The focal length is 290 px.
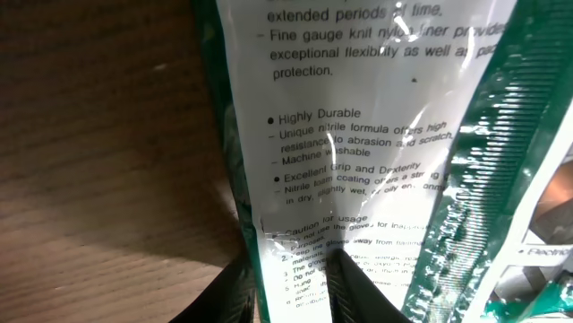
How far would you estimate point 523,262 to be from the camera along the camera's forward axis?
96 millimetres

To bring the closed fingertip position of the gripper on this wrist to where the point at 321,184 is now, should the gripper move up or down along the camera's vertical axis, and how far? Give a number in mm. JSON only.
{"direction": "up", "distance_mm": 28}

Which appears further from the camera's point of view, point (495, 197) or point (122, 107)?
point (495, 197)

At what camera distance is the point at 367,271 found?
0.10m

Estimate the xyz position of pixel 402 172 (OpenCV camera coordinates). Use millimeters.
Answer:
(31, 3, 78)

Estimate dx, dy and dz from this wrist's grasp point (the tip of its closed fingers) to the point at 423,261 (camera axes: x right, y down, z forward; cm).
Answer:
(4.6, 0.0, 0.2)

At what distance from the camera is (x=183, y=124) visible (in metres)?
0.07

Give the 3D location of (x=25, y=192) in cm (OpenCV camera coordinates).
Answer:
(-6.2, 0.7, 6.8)

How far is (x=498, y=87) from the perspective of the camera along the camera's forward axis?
0.07 meters

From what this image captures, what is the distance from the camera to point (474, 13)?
0.201ft

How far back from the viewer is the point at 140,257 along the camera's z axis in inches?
3.35

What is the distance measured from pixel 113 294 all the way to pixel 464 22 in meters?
0.12

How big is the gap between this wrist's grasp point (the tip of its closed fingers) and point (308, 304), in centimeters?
2.0

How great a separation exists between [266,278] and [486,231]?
70 mm

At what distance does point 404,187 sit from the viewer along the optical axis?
0.267ft

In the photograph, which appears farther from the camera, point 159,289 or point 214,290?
point 159,289

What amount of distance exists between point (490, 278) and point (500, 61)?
7.5cm

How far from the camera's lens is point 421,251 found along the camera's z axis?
9.5cm

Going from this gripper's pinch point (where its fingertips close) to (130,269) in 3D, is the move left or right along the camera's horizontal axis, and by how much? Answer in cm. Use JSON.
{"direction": "left", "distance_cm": 4.7}

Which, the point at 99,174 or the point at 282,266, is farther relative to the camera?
the point at 282,266

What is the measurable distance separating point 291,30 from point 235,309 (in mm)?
70

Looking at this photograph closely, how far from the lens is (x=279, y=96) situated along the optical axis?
6.4cm

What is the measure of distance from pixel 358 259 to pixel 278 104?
0.06 m

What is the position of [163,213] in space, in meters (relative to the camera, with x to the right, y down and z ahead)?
(-0.034, 0.014, 0.079)
